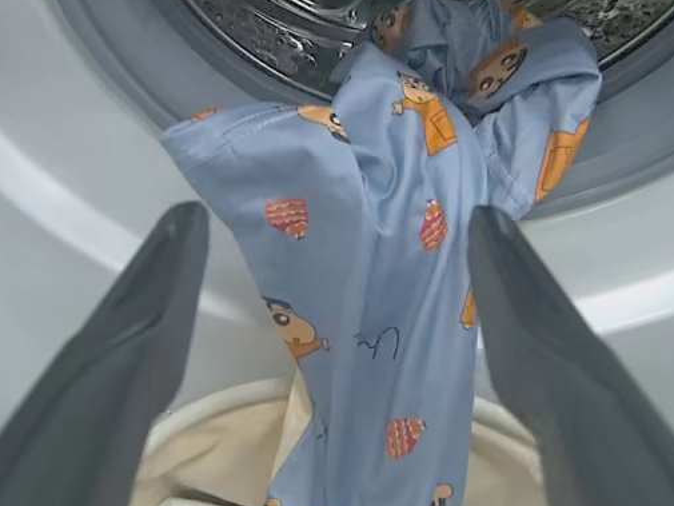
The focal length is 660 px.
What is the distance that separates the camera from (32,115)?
305 millimetres

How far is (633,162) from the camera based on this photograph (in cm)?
30.4

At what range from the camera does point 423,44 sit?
0.335 m

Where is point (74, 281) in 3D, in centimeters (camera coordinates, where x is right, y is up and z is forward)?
(-14.3, -1.5, 36.5)

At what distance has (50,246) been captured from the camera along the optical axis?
1.133 feet

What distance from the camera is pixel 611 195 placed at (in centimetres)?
32.2

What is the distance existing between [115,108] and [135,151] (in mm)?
26

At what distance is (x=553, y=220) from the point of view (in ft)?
1.109

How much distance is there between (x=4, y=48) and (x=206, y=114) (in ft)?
0.298

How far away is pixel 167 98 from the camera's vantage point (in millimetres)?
296

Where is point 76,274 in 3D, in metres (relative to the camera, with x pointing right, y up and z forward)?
(-0.140, -0.011, 0.361)

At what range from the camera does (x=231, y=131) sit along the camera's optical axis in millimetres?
287

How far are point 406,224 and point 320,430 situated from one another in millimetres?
121

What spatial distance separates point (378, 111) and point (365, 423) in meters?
0.156

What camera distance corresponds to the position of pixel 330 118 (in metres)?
0.297

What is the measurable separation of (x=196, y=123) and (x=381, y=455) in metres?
0.187

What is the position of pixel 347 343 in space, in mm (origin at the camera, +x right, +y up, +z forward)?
(5, -44, 329)

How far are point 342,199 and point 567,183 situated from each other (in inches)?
4.41
